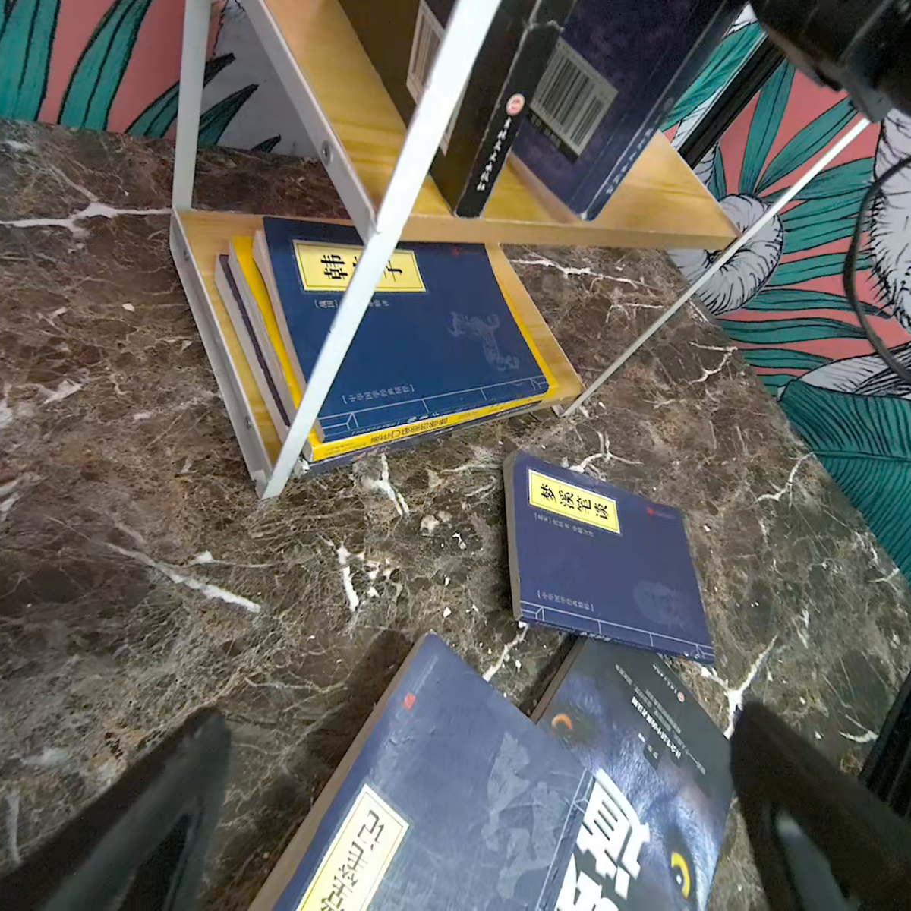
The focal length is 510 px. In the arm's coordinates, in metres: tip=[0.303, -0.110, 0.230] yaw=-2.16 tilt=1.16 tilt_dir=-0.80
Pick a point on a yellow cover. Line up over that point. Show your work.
Yellow cover: at (322, 450)
Going straight down, the gripper lands at: (276, 814)
Gap right in the image: about -0.019 m, ignoring height (the point only appears right of the landing spot because of the viewpoint)
Gap up in the image: about 0.157 m
Image right, in the arm's axes = (cos(yaw), sin(yaw)) = (cos(-2.16), sin(-2.16)) = (-0.556, -0.831)
Image up, in the arm's axes = (-sin(yaw), cos(yaw)) = (0.831, -0.556)
Move = gap right * image right + gap up * image up = -0.019 * (-0.556, -0.831) + 0.157 * (0.831, -0.556) = (0.141, -0.072) m
Goal = tip + move = (0.303, -0.110) + (0.141, -0.072) = (0.444, -0.182) m
Length of the move = sqrt(0.141^2 + (-0.072)^2) = 0.158 m
Lined up already (within 0.02 m)? 0.158 >= 0.02, so no
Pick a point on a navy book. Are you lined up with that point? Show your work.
Navy book: at (606, 580)
Going straight down, the gripper lands at: (276, 814)
Gap right in the image: about 0.208 m
Gap up in the image: about 0.140 m
Image right, in the arm's axes = (cos(yaw), sin(yaw)) = (cos(-2.16), sin(-2.16)) = (-0.556, -0.831)
Image up, in the arm's axes = (-sin(yaw), cos(yaw)) = (0.831, -0.556)
Move = gap right * image right + gap up * image up = 0.208 * (-0.556, -0.831) + 0.140 * (0.831, -0.556) = (0.001, -0.251) m
Goal = tip + move = (0.303, -0.110) + (0.001, -0.251) = (0.304, -0.361) m
Length of the move = sqrt(0.001^2 + (-0.251)^2) = 0.251 m
Lined up (within 0.02 m)? 0.251 >= 0.02, so no
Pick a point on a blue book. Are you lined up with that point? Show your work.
Blue book: at (631, 52)
Going straight down, the gripper lands at: (276, 814)
Gap right in the image: about 0.037 m
Gap up in the image: about 0.203 m
Image right, in the arm's axes = (cos(yaw), sin(yaw)) = (cos(-2.16), sin(-2.16)) = (-0.556, -0.831)
Image up, in the arm's axes = (-sin(yaw), cos(yaw)) = (0.831, -0.556)
Move = gap right * image right + gap up * image up = 0.037 * (-0.556, -0.831) + 0.203 * (0.831, -0.556) = (0.148, -0.144) m
Goal = tip + move = (0.303, -0.110) + (0.148, -0.144) = (0.451, -0.254) m
Length of the move = sqrt(0.148^2 + (-0.144)^2) = 0.206 m
Lined up (within 0.02 m)? 0.206 >= 0.02, so no
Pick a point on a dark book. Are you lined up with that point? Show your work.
Dark book: at (524, 48)
Going straight down, the gripper lands at: (276, 814)
Gap right in the image: about -0.007 m, ignoring height (the point only appears right of the landing spot because of the viewpoint)
Gap up in the image: about 0.161 m
Image right, in the arm's axes = (cos(yaw), sin(yaw)) = (cos(-2.16), sin(-2.16)) = (-0.556, -0.831)
Image up, in the arm's axes = (-sin(yaw), cos(yaw)) = (0.831, -0.556)
Move = gap right * image right + gap up * image up = -0.007 * (-0.556, -0.831) + 0.161 * (0.831, -0.556) = (0.138, -0.084) m
Goal = tip + move = (0.303, -0.110) + (0.138, -0.084) = (0.441, -0.194) m
Length of the move = sqrt(0.138^2 + (-0.084)^2) = 0.162 m
Lined up (within 0.02 m)? 0.162 >= 0.02, so no
